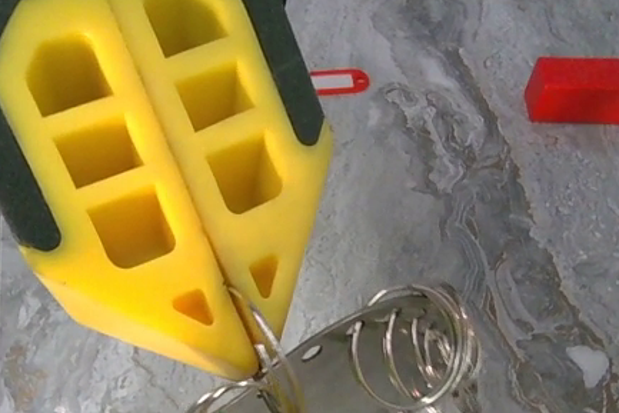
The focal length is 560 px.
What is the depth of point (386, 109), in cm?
38.0
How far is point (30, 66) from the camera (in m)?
0.08
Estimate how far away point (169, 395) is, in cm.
27.8
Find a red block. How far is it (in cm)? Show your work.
Pixel: (568, 89)
Edge pixels: (586, 57), (586, 122)
Size in pixels = 122 - 57 = 65 px
Actual size ≈ 3.9 cm
Distance = focal length * actual size / size in pixels = 560 * 3.9 / 65 = 33.6 cm
